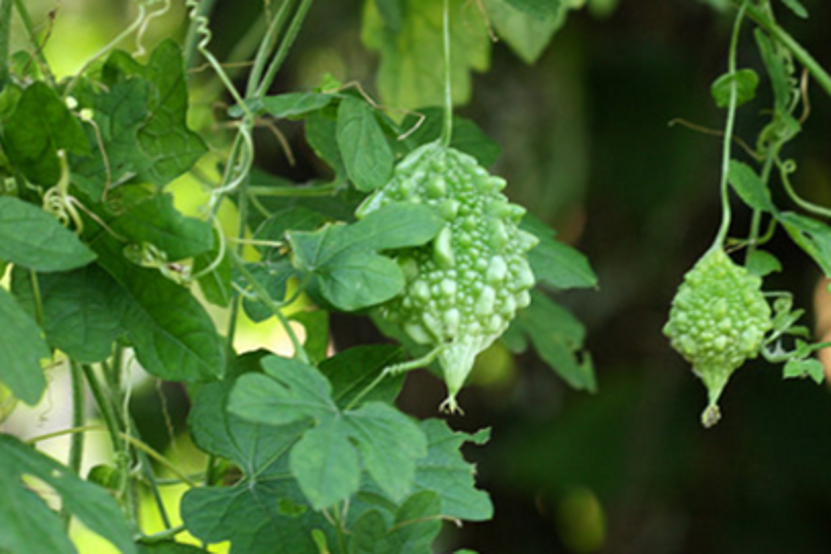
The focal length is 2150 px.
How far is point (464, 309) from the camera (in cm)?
57.9
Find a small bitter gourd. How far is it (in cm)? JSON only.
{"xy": [458, 260], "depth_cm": 57.9}
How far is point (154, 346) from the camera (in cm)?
57.4
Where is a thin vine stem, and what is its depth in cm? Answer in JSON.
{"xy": [729, 131], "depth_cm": 67.2}
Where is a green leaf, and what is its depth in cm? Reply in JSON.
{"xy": [254, 493], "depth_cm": 59.0}
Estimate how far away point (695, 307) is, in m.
0.644
